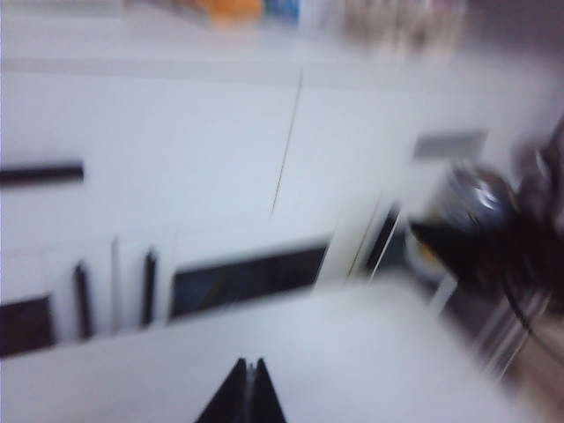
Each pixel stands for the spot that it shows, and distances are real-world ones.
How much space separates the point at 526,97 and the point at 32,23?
2.265 ft

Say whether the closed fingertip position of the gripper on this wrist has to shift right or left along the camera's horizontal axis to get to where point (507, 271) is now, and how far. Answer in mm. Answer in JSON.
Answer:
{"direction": "right", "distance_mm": 185}

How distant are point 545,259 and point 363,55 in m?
0.322

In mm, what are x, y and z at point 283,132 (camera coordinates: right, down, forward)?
(-7, -95, 473)

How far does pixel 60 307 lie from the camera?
480 millimetres

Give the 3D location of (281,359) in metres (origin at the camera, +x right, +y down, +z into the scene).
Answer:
(-0.010, 0.190, 0.518)

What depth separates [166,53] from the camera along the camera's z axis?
0.361 metres

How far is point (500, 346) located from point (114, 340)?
804 millimetres

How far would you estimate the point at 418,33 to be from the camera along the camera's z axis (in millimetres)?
523

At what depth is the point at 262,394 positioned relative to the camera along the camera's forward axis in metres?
0.082

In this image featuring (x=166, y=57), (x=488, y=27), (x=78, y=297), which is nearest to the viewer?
(x=166, y=57)

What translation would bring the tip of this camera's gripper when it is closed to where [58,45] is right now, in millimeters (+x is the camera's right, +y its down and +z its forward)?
(-175, -171, 225)

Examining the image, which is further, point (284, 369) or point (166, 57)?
point (284, 369)

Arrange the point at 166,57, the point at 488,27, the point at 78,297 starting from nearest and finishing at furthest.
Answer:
1. the point at 166,57
2. the point at 78,297
3. the point at 488,27

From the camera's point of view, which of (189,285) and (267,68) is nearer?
(267,68)

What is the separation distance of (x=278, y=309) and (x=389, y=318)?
0.176m

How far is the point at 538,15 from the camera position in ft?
2.142

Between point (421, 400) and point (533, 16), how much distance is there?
0.619 metres

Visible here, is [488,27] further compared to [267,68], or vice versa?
[488,27]

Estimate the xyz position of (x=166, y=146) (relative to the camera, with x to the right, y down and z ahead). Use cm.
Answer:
(-12.8, -6.8, 41.5)

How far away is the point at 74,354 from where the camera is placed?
46.3cm

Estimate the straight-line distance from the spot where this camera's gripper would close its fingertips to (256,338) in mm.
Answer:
460

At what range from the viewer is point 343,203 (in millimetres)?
609

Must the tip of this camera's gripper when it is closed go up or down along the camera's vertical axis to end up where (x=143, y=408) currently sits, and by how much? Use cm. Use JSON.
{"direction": "down", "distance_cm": 17.3}

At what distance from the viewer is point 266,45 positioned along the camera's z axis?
45.0 cm

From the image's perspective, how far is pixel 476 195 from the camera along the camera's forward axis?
1.115 ft

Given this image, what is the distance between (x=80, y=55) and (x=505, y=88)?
587 mm
